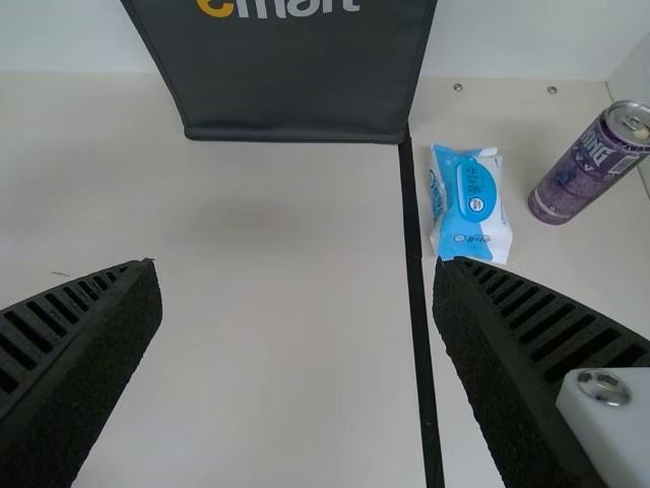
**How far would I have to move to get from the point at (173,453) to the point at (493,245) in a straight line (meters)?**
0.395 meters

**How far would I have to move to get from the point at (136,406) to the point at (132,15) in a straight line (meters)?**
0.384 meters

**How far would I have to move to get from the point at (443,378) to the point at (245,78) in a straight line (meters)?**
0.394 meters

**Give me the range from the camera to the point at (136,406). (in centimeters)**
39.9 centimeters

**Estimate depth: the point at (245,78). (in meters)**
0.452 meters

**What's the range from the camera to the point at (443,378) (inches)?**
16.4 inches

